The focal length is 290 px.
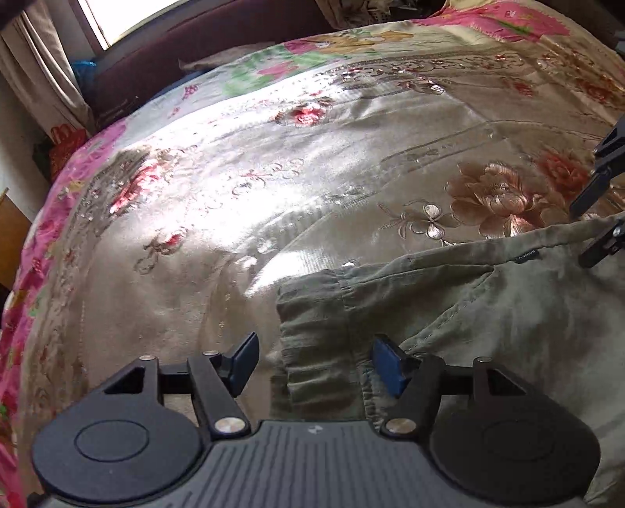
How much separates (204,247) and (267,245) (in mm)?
58

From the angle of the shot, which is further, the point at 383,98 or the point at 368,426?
the point at 383,98

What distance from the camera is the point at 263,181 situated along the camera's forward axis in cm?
29.4

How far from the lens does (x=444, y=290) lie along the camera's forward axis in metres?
0.166

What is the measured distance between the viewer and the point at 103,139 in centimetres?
68.8

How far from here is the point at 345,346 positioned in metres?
0.154

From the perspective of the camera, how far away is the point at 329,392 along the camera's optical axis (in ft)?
0.465

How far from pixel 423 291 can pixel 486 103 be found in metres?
0.348

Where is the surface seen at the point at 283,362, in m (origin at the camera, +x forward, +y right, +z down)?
(0.153, -0.017, 0.050)

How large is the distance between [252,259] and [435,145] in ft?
0.754

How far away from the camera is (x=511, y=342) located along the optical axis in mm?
134

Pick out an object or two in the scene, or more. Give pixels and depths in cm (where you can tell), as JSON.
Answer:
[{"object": "shiny floral bedspread", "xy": [312, 164], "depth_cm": 29.7}, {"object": "curtain", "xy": [42, 78]}, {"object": "bright window", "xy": [129, 15]}]

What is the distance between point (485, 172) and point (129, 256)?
0.368m

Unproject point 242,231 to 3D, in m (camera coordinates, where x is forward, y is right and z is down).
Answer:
(0.247, -0.063, -0.033)

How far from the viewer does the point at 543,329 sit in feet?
0.428

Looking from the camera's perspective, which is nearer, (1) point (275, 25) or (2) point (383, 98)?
(2) point (383, 98)

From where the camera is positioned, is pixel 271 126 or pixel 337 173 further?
pixel 271 126

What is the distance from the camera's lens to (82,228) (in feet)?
1.239
